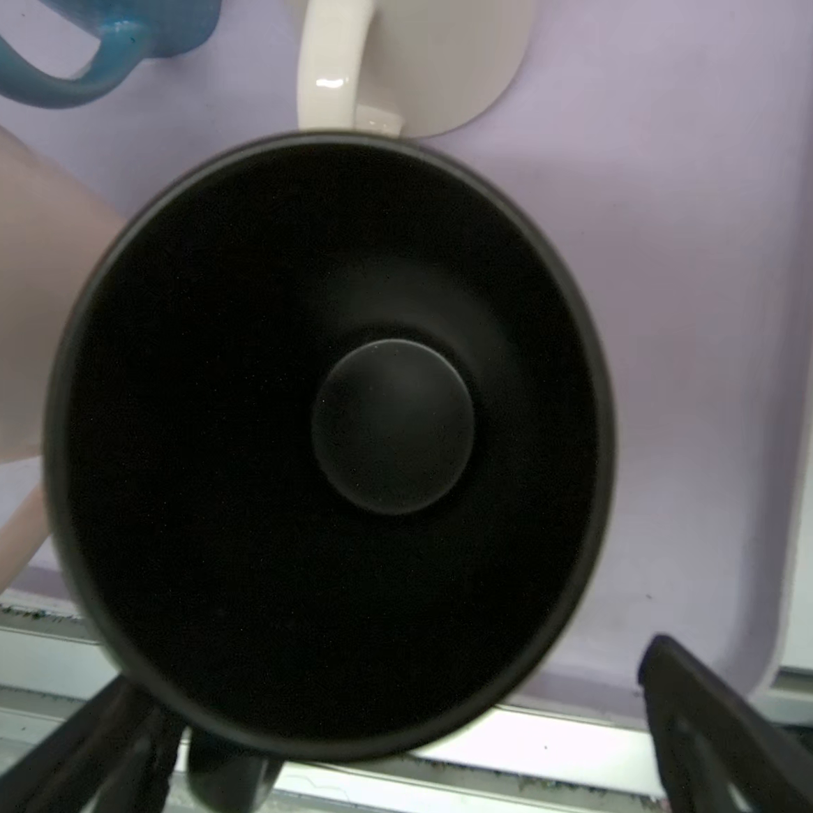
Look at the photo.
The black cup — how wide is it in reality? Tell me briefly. It's about 8.6 cm across.
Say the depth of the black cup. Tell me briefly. Looks like 16.0 cm.
